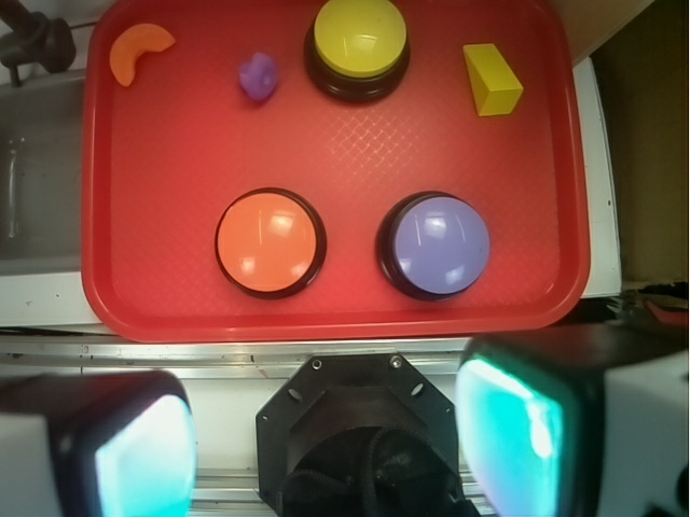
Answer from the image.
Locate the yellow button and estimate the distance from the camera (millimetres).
[360, 42], 253 mm
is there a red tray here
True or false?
true
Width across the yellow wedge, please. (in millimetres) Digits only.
34
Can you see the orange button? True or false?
true
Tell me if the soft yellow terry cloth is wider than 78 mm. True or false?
no soft yellow terry cloth in this image
